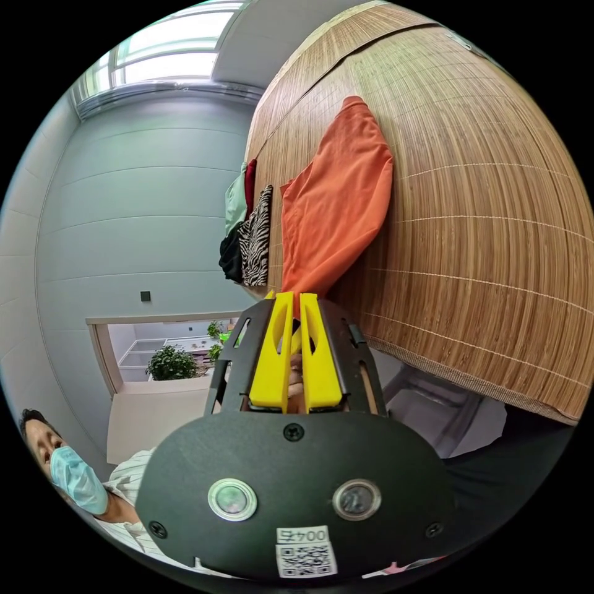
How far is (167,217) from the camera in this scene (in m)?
1.195

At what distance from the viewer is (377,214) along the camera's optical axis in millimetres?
196

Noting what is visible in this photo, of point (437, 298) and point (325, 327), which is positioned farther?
point (437, 298)

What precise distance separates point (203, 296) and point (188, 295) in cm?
14.4

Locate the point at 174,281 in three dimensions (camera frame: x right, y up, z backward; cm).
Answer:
(-113.9, 17.8, -133.5)

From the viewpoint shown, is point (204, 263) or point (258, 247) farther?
point (204, 263)

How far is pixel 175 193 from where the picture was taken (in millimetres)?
1173

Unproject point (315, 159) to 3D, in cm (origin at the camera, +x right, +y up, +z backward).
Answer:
(3.7, 30.5, -29.8)

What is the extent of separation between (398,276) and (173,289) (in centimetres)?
171.8

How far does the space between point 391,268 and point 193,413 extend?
190.1cm

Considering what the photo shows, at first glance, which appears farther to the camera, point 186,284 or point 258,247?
point 186,284

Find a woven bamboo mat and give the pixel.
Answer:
(471,204)

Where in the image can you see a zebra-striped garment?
(254, 237)

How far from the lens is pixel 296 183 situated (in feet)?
1.158

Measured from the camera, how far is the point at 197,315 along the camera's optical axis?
1.486 m

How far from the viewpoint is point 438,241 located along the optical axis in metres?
0.143

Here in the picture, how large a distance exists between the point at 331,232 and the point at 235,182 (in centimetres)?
90.4

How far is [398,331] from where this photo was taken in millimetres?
193

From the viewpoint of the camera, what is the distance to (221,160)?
4.248ft
